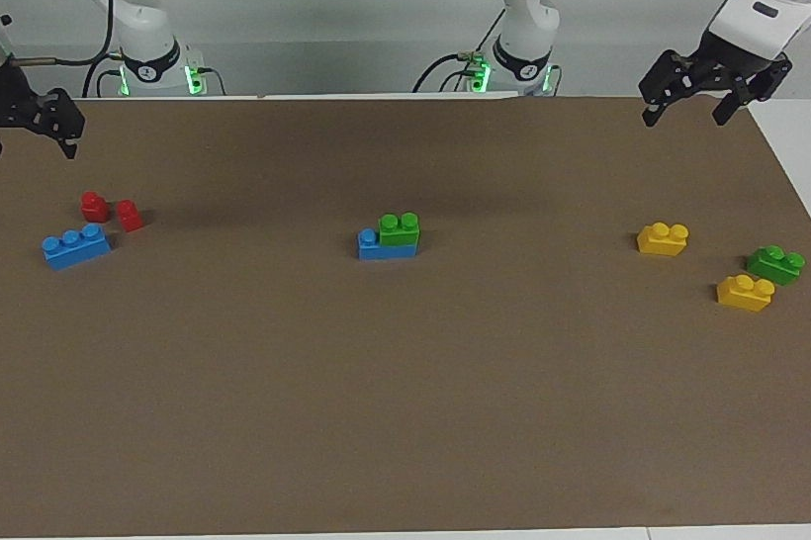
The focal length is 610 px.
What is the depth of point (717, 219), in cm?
108.5
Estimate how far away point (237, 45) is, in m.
1.90
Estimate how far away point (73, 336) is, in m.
0.93
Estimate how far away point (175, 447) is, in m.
0.84
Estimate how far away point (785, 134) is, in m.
1.21
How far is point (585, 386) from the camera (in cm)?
89.9
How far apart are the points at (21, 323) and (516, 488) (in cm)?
77.2
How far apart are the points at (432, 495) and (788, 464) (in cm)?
50.1
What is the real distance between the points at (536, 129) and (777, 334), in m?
0.53
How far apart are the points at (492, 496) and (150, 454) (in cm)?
46.6
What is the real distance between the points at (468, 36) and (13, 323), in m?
1.52
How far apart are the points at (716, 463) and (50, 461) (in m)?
0.92
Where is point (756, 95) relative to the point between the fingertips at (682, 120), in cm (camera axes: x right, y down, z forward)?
6.4, -2.3, -3.9
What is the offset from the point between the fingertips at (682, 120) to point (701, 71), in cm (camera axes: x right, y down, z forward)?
-2.6, -4.0, -8.3
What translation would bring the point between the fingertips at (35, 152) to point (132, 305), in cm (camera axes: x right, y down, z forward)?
4.6, 22.1, 21.3
